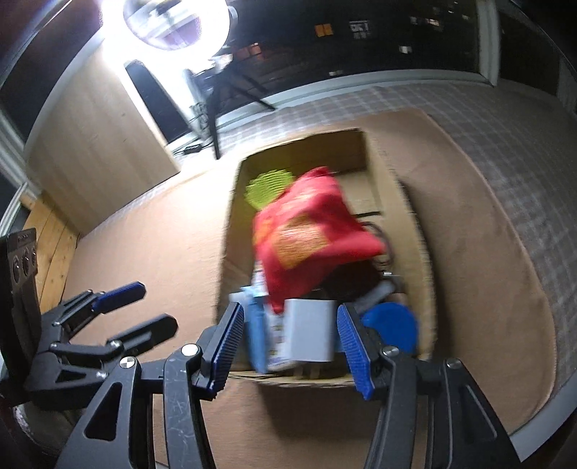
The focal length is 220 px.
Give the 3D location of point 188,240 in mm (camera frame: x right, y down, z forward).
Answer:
(-159, -16, 330)

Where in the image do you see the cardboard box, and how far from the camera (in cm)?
(230,216), 23.1 cm

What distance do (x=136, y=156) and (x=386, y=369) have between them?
58.3cm

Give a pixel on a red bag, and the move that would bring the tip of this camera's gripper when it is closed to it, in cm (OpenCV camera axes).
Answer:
(307, 241), offset (1.2, -4.3, 3.6)

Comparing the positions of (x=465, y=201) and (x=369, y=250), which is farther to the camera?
(x=465, y=201)

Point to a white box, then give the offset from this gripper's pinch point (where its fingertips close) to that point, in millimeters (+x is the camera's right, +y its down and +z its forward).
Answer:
(309, 331), offset (14, 21, 24)

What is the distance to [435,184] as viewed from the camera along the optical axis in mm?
234

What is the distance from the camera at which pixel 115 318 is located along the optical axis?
1.041ft

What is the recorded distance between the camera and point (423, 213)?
22.4 centimetres

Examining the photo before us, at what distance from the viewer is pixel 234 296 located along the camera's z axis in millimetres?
195

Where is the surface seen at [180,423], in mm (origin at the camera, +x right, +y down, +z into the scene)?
(-28, 45, 41)

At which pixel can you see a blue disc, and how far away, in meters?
(392, 324), 0.145 meters

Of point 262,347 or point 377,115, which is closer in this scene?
point 262,347

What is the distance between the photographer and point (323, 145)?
25.6cm

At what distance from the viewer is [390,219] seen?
0.209m

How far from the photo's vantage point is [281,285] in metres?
0.166

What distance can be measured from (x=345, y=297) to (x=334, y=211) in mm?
69

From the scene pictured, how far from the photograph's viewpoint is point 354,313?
101 millimetres

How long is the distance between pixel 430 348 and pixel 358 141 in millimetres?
238

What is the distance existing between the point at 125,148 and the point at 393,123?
0.571 m

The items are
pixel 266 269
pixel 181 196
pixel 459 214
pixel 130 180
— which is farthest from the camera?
pixel 130 180
